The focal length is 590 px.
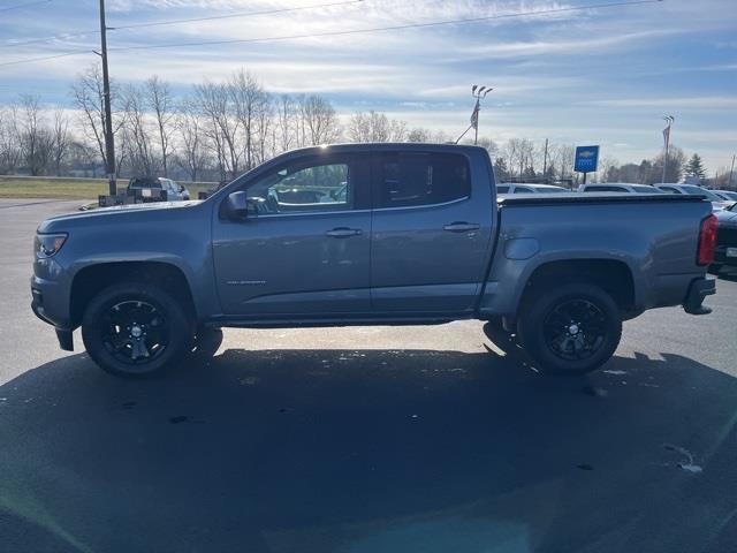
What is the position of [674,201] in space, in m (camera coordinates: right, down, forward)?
(2.79, -0.69, 5.34)

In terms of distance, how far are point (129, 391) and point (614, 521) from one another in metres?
3.92

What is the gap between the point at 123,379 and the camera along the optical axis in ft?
17.4

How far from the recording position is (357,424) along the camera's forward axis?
442 cm

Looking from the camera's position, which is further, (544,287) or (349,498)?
(544,287)

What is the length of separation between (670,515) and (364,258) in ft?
9.69

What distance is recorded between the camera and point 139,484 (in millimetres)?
3535

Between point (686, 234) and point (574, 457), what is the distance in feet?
8.60

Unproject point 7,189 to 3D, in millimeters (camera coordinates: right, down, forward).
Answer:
(-35253, -8490, 57219)

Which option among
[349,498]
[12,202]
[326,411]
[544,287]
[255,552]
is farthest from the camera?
[12,202]

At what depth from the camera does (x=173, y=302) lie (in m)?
5.19

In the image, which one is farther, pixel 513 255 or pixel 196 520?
pixel 513 255

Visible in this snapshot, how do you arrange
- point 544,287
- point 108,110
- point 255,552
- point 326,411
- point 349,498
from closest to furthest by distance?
point 255,552, point 349,498, point 326,411, point 544,287, point 108,110

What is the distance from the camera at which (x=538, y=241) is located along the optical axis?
523 centimetres

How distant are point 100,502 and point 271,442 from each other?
1154mm

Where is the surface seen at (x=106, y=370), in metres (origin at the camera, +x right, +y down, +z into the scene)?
(-2.35, 0.84, 5.25)

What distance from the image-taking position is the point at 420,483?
3.57m

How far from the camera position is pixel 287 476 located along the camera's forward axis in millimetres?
3646

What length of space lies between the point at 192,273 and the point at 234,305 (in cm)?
46

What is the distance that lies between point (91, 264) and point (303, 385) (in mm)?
2101

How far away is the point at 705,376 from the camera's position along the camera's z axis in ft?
18.4

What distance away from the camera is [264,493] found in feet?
11.3

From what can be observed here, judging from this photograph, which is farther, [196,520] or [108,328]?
[108,328]
